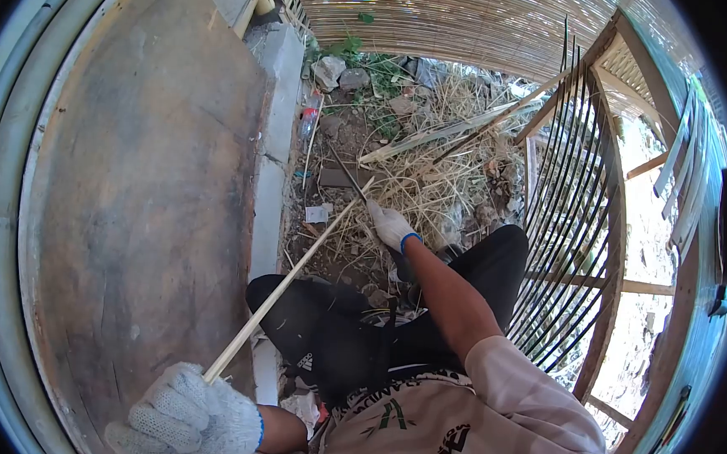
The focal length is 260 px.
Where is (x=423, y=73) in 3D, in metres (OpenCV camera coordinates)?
(0.282, -0.691, 0.998)

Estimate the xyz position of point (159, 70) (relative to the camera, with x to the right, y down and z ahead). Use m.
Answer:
(-0.382, -0.301, 0.302)

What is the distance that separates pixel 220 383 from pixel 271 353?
0.773 m

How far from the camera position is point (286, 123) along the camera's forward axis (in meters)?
0.879

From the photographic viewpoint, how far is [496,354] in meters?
0.247

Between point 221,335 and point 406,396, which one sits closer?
point 406,396

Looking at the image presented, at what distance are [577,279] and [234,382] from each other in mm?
951

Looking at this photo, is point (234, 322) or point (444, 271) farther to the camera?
point (234, 322)

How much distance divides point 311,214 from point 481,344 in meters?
0.802

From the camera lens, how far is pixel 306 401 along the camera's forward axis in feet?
2.748

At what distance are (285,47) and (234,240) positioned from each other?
0.725 meters

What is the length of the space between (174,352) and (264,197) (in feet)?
1.745

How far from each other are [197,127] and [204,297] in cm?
37.9

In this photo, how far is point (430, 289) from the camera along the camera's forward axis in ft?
1.358

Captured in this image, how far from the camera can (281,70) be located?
2.504 ft

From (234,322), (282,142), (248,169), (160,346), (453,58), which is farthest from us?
(453,58)

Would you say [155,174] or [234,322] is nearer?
[155,174]

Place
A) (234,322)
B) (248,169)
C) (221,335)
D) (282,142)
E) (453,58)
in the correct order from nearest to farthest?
(221,335)
(234,322)
(248,169)
(282,142)
(453,58)

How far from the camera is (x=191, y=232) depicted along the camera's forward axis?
1.475 ft

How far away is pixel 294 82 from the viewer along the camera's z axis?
2.937 ft

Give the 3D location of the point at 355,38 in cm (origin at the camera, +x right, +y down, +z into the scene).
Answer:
(-1.8, -77.5, 85.2)

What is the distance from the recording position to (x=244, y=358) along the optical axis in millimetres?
610

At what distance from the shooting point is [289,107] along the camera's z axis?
87.6 centimetres
